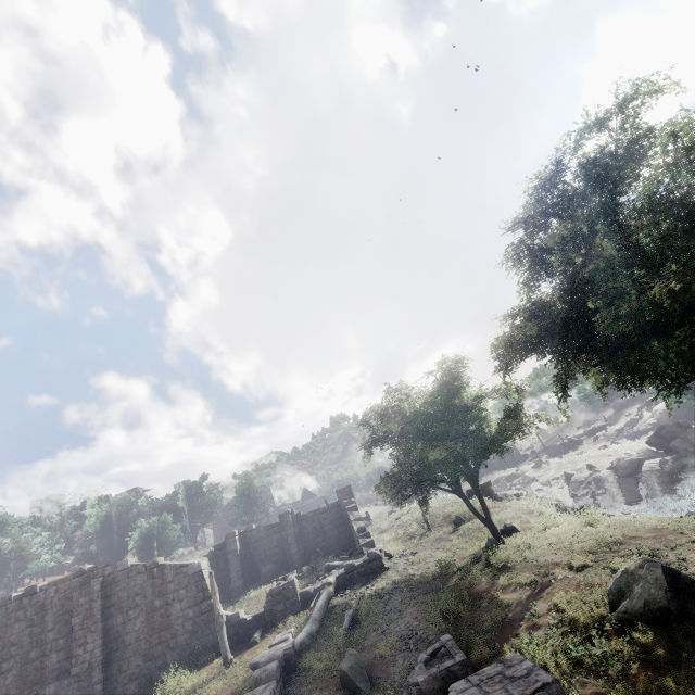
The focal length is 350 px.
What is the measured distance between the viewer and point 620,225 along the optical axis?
10836 mm

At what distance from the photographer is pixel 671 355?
24.8 feet

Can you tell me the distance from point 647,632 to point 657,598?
72 centimetres

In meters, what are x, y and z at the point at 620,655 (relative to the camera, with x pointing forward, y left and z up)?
(7.30, -5.74, -6.47)

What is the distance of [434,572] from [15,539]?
78914 millimetres

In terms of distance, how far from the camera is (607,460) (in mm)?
50906

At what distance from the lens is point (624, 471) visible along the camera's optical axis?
4131cm

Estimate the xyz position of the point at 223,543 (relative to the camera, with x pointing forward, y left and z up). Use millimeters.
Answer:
(27172, 9722, -15327)

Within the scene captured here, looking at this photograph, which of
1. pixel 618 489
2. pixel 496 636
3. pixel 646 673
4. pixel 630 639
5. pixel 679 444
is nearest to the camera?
pixel 646 673

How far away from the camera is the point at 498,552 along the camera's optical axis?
46.8 feet

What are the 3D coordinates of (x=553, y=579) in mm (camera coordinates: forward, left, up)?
(11320, -6704, -7553)

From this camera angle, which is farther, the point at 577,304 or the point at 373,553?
the point at 373,553

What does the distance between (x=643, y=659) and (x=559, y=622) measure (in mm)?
2286

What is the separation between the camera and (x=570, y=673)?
24.3 feet

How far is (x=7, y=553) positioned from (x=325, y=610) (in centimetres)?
7105

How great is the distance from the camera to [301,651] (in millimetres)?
13516

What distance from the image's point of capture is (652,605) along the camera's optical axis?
301 inches

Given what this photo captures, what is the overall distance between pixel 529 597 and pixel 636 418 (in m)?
75.3

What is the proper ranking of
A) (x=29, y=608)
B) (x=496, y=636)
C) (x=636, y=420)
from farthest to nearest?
(x=636, y=420), (x=29, y=608), (x=496, y=636)

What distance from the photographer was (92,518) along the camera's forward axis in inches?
1953

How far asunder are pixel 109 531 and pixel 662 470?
7087 cm

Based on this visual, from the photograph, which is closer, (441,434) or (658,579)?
(658,579)

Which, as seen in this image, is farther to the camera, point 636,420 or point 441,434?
point 636,420
